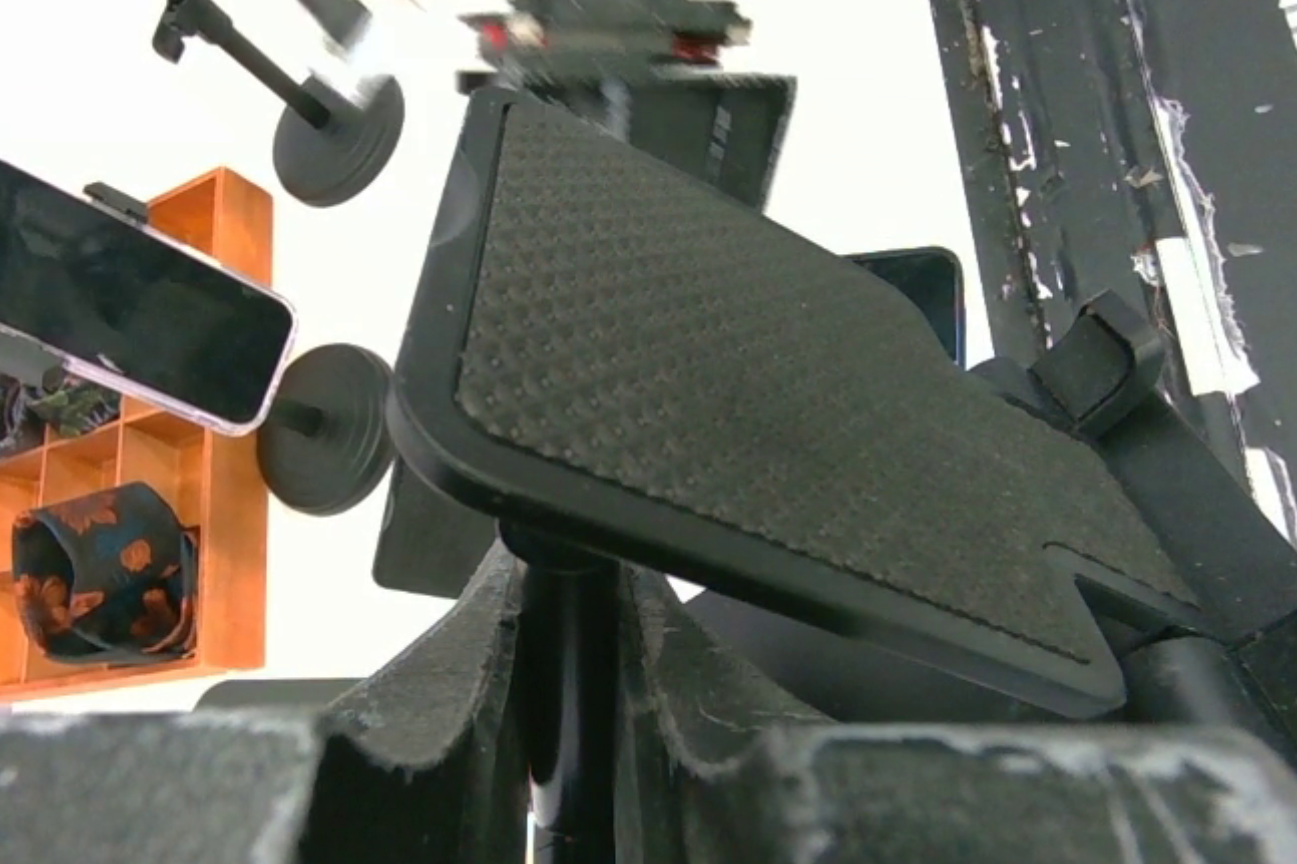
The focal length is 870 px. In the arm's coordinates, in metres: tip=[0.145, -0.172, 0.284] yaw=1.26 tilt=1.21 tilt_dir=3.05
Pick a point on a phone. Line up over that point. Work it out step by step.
Phone: at (19, 257)
Where the gripper would land: (880, 631)
Gap right in the picture ≈ -0.285 m
Gap up in the picture ≈ 0.148 m
Picture right, in the arm's axes = (cos(yaw), sin(yaw)) = (cos(1.26), sin(1.26)) = (0.306, 0.952)
Picture up, in the arm's axes = (-sin(yaw), cos(yaw)) = (-0.952, 0.306)
Move = gap right × picture right + gap up × picture up = -0.285 × (0.306, 0.952) + 0.148 × (-0.952, 0.306) = (-0.228, -0.226) m
Target = tip + move = (0.145, -0.172) + (-0.228, -0.226) = (-0.083, -0.398) m
Length of the move = √((-0.228)² + (-0.226)²) = 0.321 m
Lined up already (within 0.02 m)? 0.321 ≥ 0.02, so no
